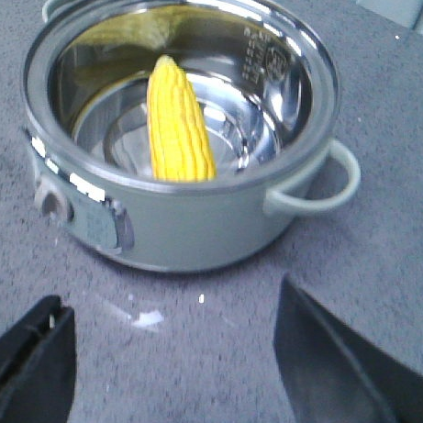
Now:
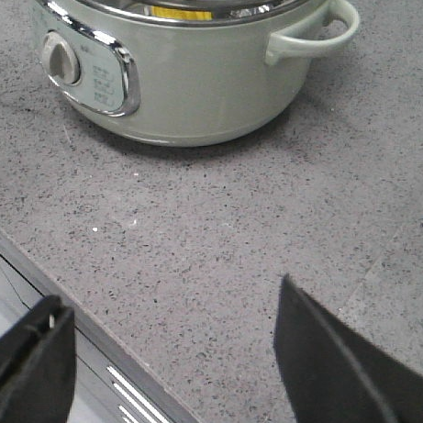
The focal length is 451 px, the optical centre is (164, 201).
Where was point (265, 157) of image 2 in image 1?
[263, 276]
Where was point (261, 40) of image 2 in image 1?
[258, 198]
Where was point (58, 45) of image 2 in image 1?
[50, 190]
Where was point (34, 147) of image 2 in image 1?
[27, 264]
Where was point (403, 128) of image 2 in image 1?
[405, 243]
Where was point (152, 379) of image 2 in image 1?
out of view
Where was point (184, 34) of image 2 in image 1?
[178, 200]
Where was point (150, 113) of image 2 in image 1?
[145, 251]
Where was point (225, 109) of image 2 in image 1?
[221, 247]
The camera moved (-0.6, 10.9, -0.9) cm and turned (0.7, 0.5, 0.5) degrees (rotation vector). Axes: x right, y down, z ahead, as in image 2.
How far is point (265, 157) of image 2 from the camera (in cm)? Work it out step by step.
Same point in image 1: (263, 276)
Lens distortion: small
With the camera's turn undone = (263, 276) rotated by (-0.7, -0.5, -0.5) degrees = (260, 281)
Disparity in y = 281 − 157 = 124 px
Pixels from centre = 281 − 201 = 80 px
Depth = (focal length × move down − pixels from centre × move ahead) ÷ disparity = (451 × 10.9 − 80 × (-0.9)) ÷ 124 = (4915.9 − (-72)) ÷ 124 = 4987.9 ÷ 124 = 40.2 cm
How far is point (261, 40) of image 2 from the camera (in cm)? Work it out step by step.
Same point in image 1: (258, 198)
Lens distortion: small
With the camera's turn undone = (258, 198) rotated by (-0.7, -0.5, -0.5) degrees = (254, 203)
Disparity in y = 203 − 40 = 163 px
Pixels from centre = 203 − 201 = 2 px
Depth = (focal length × move down − pixels from centre × move ahead) ÷ disparity = (451 × 10.9 − 2 × (-0.9)) ÷ 163 = (4915.9 − (-1.8)) ÷ 163 = 4917.7 ÷ 163 = 30.2 cm
